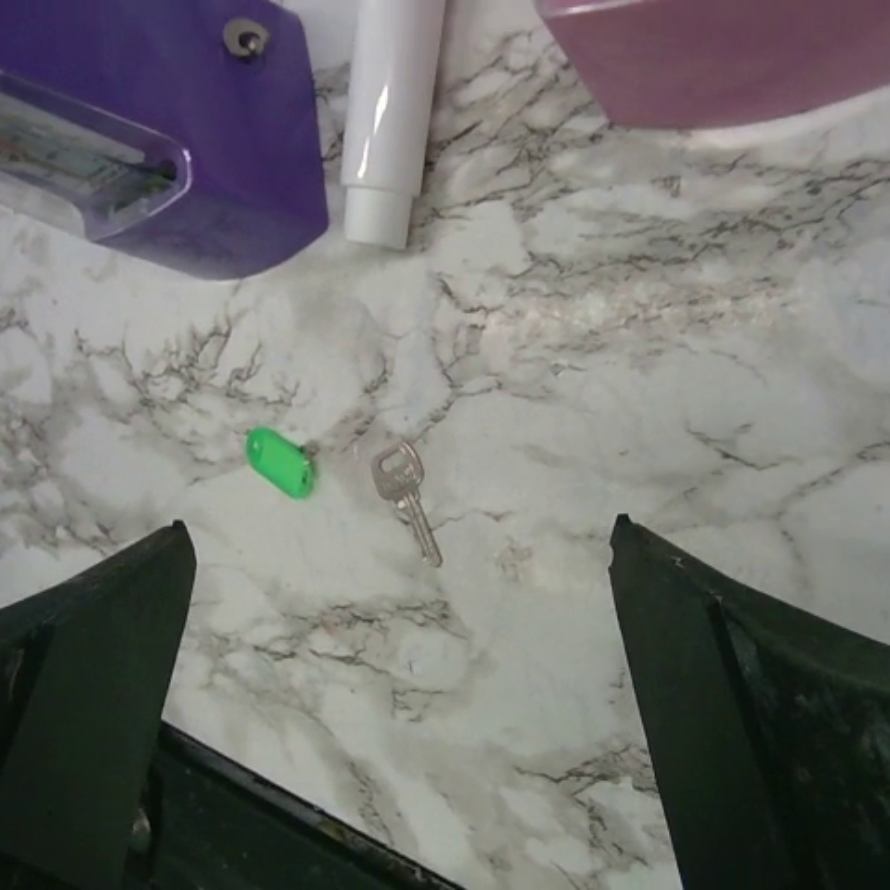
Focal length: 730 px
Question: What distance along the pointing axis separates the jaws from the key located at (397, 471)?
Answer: 10.9 centimetres

